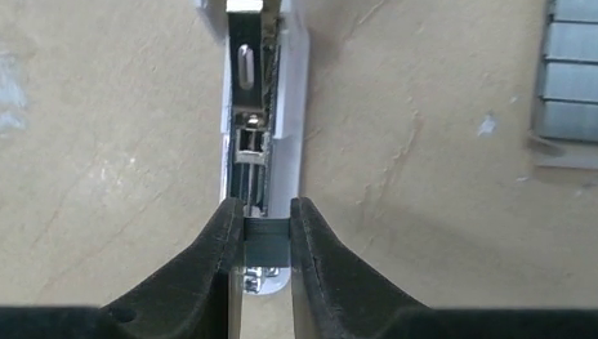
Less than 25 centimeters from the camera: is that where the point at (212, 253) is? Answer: Yes.
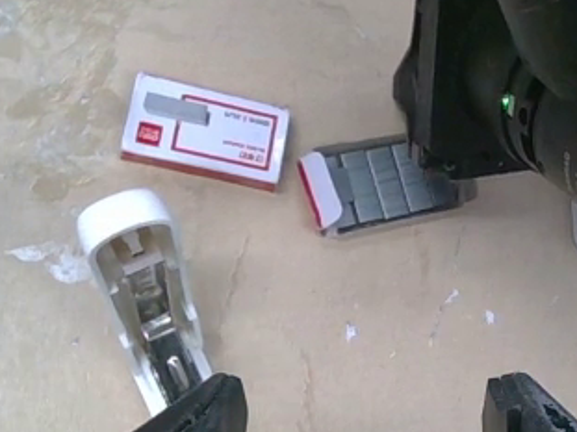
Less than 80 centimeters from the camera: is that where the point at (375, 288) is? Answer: Yes.
